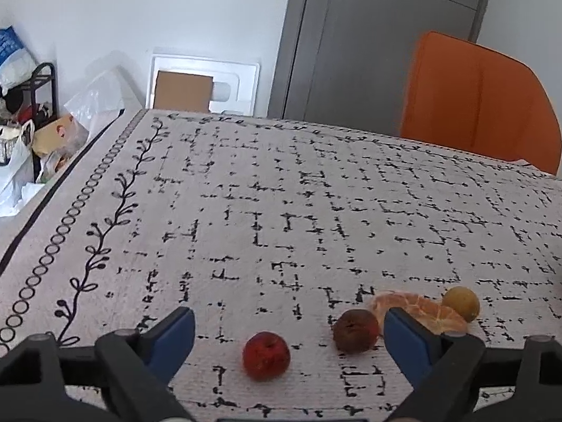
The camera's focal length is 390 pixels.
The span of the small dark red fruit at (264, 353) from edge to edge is 2.4cm.
